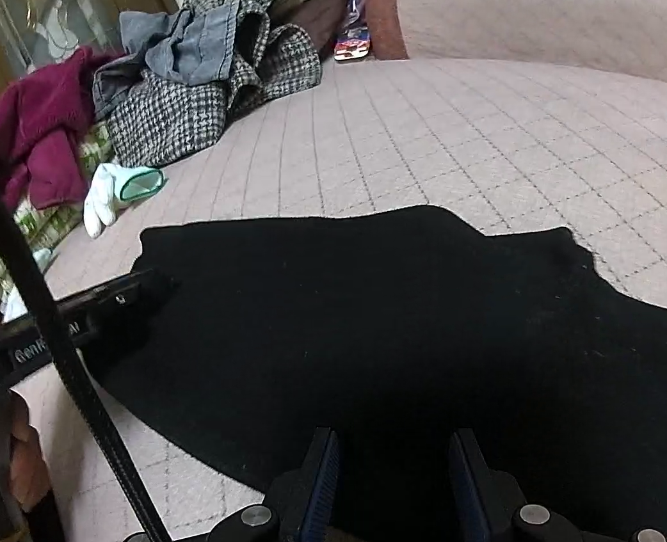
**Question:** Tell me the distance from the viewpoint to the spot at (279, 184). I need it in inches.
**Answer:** 13.3

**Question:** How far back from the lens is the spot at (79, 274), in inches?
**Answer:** 15.0

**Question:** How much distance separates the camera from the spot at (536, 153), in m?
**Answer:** 0.253

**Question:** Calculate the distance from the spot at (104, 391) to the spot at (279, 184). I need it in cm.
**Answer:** 21.6

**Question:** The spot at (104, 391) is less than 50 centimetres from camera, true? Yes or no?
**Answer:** Yes

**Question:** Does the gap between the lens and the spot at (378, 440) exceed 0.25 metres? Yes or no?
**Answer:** No

